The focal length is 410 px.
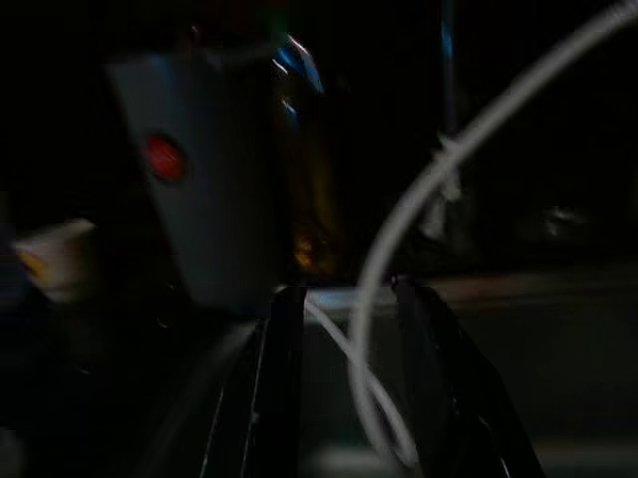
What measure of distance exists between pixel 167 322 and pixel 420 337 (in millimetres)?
401

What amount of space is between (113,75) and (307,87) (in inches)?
7.18

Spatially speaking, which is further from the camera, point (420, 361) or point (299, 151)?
point (299, 151)

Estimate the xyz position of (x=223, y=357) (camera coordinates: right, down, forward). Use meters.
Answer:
(-0.088, 0.122, 0.384)

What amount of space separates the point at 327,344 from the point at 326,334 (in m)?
0.011

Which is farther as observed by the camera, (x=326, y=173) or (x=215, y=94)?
(x=326, y=173)

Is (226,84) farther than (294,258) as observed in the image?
No

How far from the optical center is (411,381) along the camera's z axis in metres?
0.087

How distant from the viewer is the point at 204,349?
0.388 m

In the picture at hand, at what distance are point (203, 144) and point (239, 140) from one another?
3.6cm

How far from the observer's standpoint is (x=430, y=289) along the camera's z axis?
9.8 cm

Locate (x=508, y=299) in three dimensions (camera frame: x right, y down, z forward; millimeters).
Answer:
(180, 64, 369)

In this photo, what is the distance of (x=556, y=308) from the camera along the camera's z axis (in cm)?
35.8

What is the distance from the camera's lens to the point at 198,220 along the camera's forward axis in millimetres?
380

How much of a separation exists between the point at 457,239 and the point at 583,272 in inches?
4.73

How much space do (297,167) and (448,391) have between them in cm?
37.0

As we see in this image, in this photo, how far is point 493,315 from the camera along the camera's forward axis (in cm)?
36.8

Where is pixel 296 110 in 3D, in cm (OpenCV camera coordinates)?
(-1.9, -12.4, 41.4)

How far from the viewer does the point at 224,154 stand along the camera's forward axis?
371mm

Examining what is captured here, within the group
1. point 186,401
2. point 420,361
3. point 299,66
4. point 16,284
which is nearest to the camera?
point 420,361

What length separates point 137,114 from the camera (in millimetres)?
353

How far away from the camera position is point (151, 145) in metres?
0.360

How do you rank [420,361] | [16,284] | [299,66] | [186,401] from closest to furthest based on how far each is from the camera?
[420,361] < [186,401] < [299,66] < [16,284]
